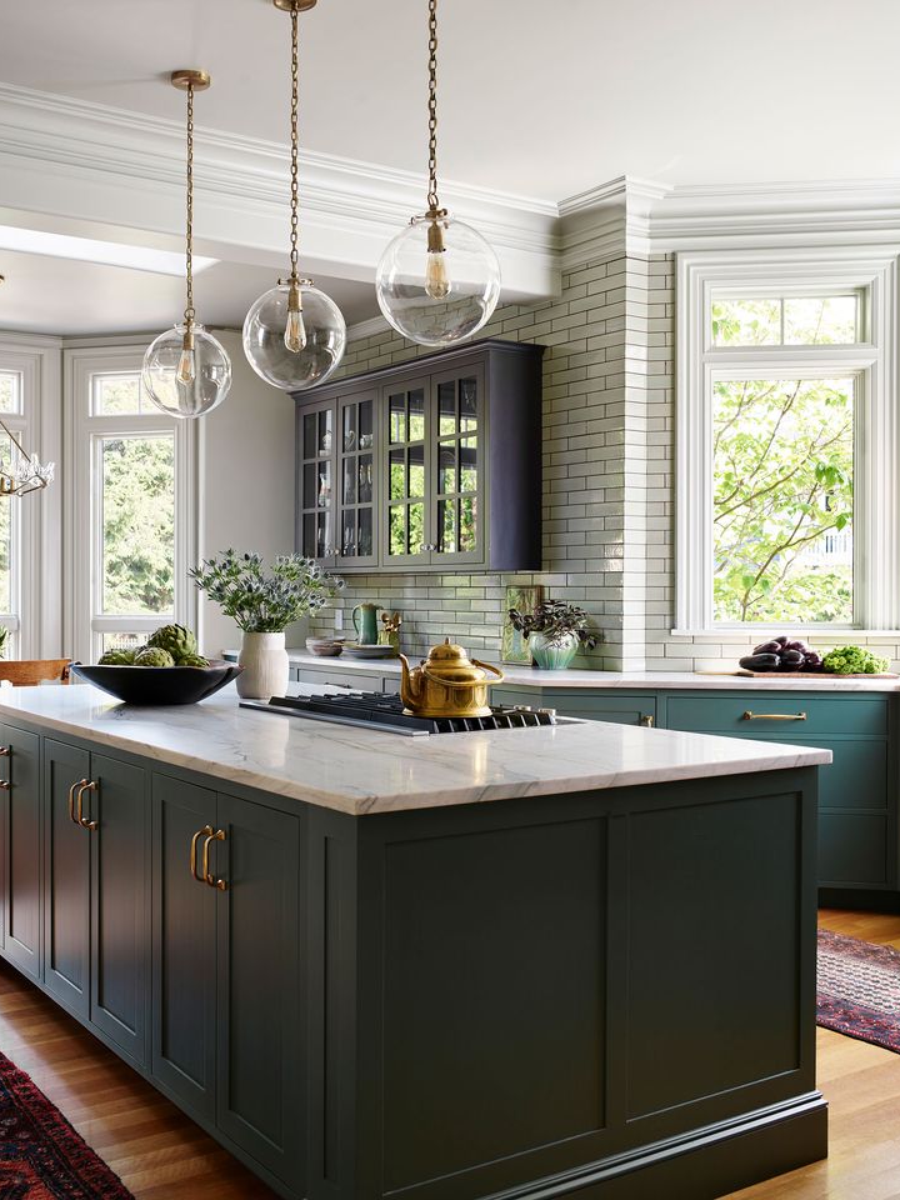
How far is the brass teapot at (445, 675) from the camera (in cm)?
297.5
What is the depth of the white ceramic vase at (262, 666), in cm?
383.8
